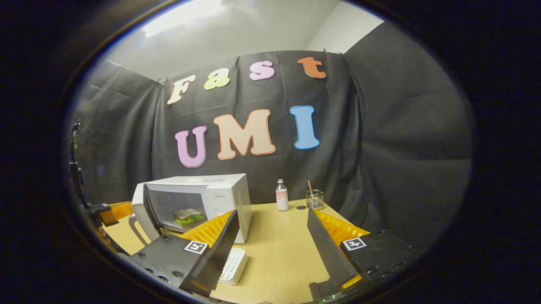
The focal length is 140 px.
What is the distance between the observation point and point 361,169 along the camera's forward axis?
2.530 feet

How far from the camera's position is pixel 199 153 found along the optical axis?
2.663 ft

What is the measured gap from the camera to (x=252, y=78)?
0.831 meters

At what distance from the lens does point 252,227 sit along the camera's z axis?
49.6 cm

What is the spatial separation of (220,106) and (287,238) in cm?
91.9

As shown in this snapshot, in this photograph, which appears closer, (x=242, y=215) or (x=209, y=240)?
(x=209, y=240)

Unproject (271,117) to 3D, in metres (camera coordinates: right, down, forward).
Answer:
(-0.005, -0.266, 0.798)

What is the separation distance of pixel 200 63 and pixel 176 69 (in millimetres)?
284

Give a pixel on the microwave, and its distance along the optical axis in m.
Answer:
[211, 194], 0.341 m

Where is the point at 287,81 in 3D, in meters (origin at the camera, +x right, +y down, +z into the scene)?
(0.108, -0.584, 0.809)

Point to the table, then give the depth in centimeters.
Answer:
(274, 245), 35.7 centimeters

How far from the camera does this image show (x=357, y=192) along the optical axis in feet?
2.542

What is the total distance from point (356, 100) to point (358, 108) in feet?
0.214

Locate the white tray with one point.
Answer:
(234, 264)

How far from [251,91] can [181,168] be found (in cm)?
77.6

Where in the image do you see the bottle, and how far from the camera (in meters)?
(281, 196), 0.659 meters

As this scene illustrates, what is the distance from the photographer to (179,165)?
820mm

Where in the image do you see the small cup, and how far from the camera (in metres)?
[315,199], 0.604 metres

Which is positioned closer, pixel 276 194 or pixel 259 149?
pixel 276 194

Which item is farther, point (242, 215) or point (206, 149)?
point (206, 149)

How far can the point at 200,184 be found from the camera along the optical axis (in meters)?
0.368

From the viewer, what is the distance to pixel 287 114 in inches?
31.32

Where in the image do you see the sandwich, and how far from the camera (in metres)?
(188, 216), 0.393 metres
